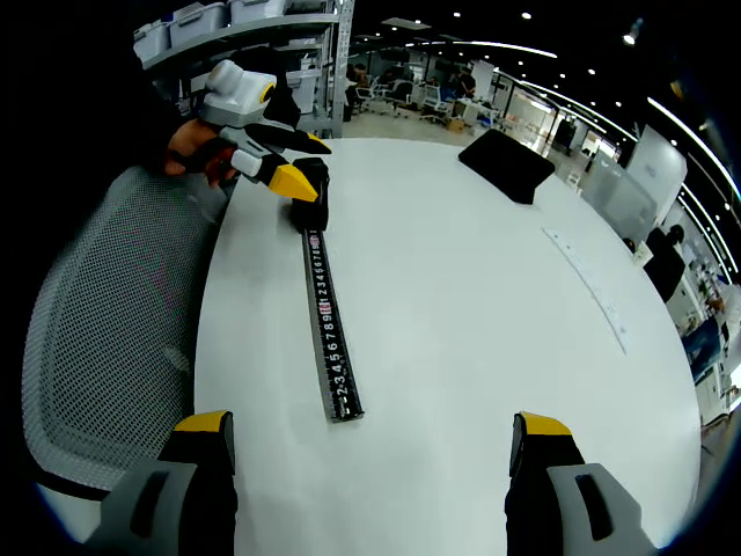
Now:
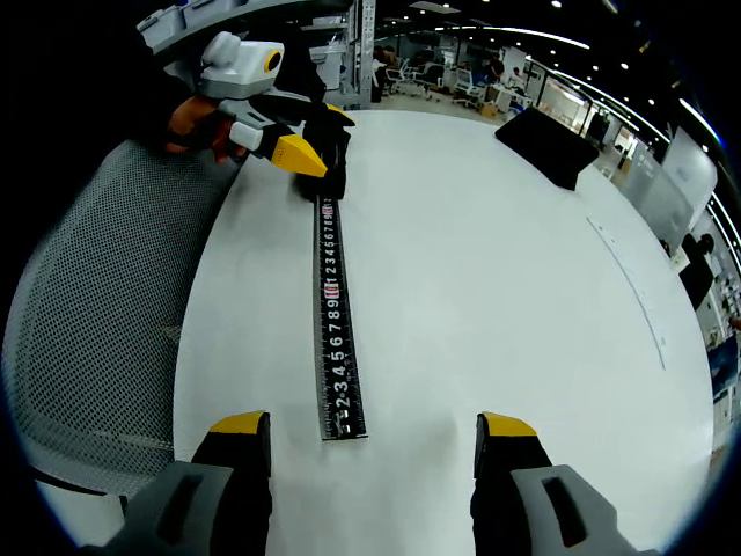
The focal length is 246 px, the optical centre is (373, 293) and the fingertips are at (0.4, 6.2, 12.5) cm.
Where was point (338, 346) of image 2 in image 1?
[334, 350]
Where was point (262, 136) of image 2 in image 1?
[261, 164]
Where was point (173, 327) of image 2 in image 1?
[181, 346]
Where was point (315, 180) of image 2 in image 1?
[306, 205]
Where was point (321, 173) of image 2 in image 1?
[312, 198]
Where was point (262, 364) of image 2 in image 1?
[269, 378]
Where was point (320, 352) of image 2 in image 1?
[321, 356]
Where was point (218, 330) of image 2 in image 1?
[228, 348]
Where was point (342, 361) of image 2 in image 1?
[339, 362]
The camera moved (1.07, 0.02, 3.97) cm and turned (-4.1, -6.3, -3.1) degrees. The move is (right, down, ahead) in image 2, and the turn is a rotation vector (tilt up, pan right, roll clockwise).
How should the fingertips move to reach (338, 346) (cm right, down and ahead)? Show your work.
Match in image 1: (334, 350)
Lens distortion: small
With the camera's turn undone = (334, 350) rotated by (4.1, 6.3, 3.1) degrees = (359, 330)
Disparity in x = 359 - 338 = 21 px
Pixels from centre = 359 - 373 = -14 px
Depth = (focal length * move right - pixels from centre * move ahead) / disparity = (246 * 1.07 - (-14) * 3.97) / 21 = (263.22 - (-55.58)) / 21 = 318.8 / 21 = 15.2 cm
Right of the camera = (x - centre x) * depth / focal length = (338 - 373) * 15.2 / 246 = -2.2 cm
Down from the camera = (y - centre y) * depth / focal length = (346 - 293) * 15.2 / 246 = 3.3 cm
From the fingertips = (right, down, depth) - fingertips = (-2.2, 3.3, 15.2) - (0.4, 6.2, 12.5) = (-2.6, -2.9, 2.7) cm
Between the fingers? no
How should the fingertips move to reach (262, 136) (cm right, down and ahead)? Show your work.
Match in image 1: (261, 164)
Lens distortion: too large to triangulate
Estimated depth ~ 15.4 cm
Right of the camera ~ -9.0 cm
Down from the camera ~ -12.8 cm
From the fingertips = (right, down, depth) - fingertips = (-9.0, -12.8, 15.4) - (0.4, 6.2, 12.5) = (-9.4, -19.0, 2.9) cm
Between the fingers? no
